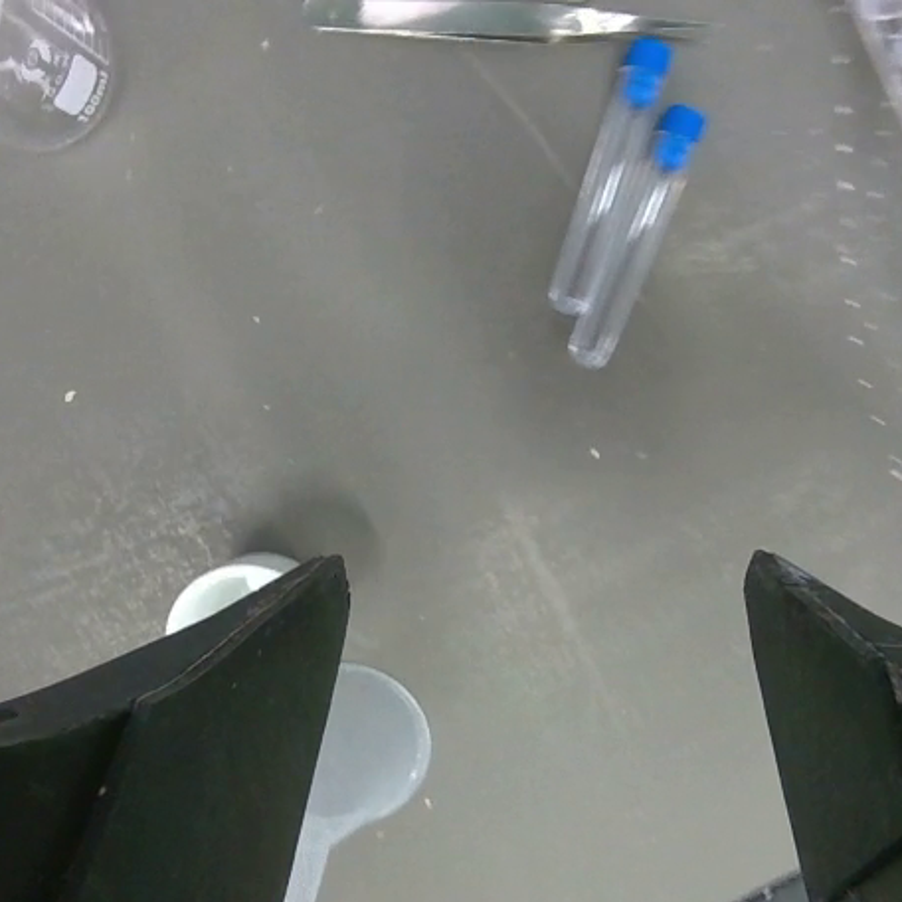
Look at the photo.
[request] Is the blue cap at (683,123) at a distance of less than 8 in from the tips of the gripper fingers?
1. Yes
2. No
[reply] 1
